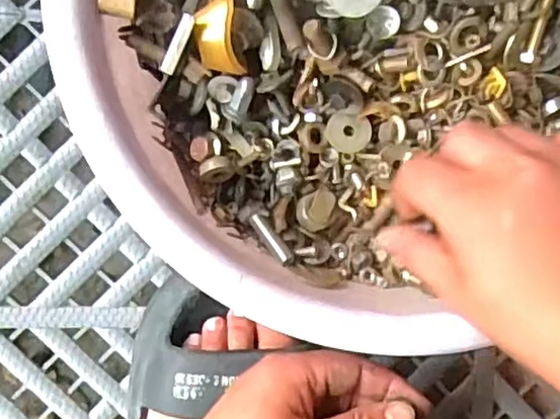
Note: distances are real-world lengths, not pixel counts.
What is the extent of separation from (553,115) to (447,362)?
0.197 m

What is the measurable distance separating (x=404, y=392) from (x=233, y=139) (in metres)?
0.168

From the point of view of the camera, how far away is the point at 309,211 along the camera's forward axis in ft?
1.248

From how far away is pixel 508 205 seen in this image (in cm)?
28.7

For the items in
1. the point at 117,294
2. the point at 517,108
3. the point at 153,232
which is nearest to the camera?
the point at 153,232

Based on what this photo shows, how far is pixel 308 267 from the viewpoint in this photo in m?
0.385

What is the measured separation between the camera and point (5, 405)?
46.6cm

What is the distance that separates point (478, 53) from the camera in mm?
353

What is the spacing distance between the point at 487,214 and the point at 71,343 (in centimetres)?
30.4

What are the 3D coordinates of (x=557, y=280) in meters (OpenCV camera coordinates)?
(0.113, 0.029, 0.281)

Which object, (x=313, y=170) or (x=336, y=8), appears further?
(x=313, y=170)

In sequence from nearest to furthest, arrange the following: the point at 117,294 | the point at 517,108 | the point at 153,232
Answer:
the point at 153,232 < the point at 517,108 < the point at 117,294

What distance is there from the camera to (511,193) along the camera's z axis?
0.945 ft

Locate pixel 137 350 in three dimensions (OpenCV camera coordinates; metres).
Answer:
(-0.095, 0.094, 0.452)

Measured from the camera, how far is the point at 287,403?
1.131 ft

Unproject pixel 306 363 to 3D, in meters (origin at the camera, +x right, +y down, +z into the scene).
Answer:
(0.014, 0.082, 0.365)

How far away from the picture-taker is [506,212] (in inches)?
11.25

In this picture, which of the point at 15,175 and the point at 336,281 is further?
the point at 15,175

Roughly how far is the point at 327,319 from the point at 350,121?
0.359ft

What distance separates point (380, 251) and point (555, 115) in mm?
121

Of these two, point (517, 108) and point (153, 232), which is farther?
point (517, 108)

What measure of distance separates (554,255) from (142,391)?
273 mm

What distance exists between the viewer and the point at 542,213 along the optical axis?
11.28 inches
